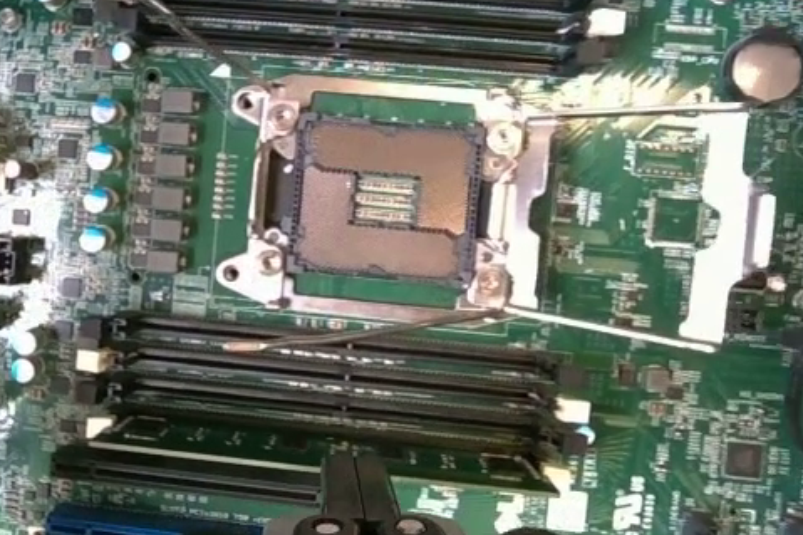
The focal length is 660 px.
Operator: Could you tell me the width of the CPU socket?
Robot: ~5.8 cm
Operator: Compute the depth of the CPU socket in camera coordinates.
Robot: ~21.3 cm
